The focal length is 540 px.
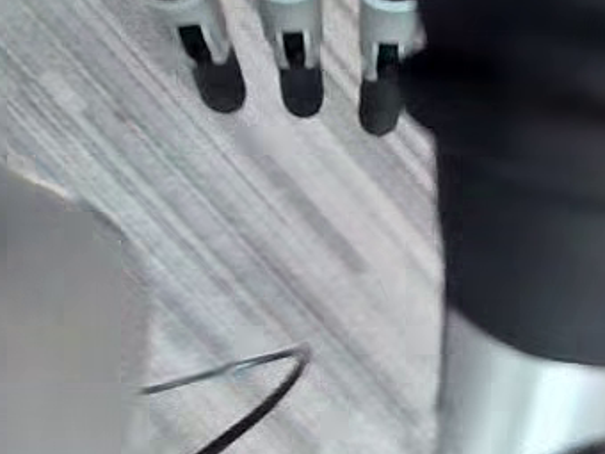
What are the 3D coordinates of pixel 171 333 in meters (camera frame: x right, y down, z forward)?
(-0.137, 0.114, 0.585)

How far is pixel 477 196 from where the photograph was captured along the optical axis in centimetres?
8.7

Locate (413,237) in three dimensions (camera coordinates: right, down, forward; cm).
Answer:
(14.0, 1.3, 66.3)

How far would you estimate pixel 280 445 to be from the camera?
586 mm

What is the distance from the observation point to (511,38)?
0.251 feet

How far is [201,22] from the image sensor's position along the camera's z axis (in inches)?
6.64

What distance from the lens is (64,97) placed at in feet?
2.001

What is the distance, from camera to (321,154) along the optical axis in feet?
2.164

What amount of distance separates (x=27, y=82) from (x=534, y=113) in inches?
24.85

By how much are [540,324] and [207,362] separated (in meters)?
0.536

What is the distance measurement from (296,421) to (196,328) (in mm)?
151

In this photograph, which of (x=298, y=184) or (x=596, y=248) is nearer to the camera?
(x=596, y=248)

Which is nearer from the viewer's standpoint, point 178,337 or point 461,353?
point 461,353

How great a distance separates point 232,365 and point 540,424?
20.71 inches

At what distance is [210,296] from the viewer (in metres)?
0.600

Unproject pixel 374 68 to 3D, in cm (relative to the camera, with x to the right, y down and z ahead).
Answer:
(2.6, -5.7, 19.4)

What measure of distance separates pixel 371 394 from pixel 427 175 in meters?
0.285

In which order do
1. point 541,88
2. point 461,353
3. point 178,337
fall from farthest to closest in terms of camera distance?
point 178,337 → point 461,353 → point 541,88

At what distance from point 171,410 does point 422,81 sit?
55.3cm

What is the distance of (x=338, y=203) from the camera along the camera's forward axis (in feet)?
2.140

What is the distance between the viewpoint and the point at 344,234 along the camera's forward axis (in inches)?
25.40

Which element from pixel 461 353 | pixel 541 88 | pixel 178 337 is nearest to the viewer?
pixel 541 88

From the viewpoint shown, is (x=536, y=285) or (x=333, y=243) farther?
(x=333, y=243)
